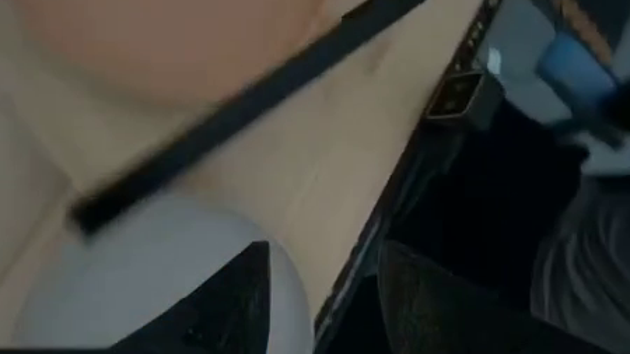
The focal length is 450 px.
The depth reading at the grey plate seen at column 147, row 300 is 11.5 inches.
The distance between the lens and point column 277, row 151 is 13.8 inches.
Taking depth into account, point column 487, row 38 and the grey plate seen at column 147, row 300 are 15.4 inches apart.
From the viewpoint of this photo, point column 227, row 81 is 11.4 inches away.
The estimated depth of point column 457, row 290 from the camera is 3.0 inches.
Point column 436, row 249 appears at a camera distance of 16.7 inches.
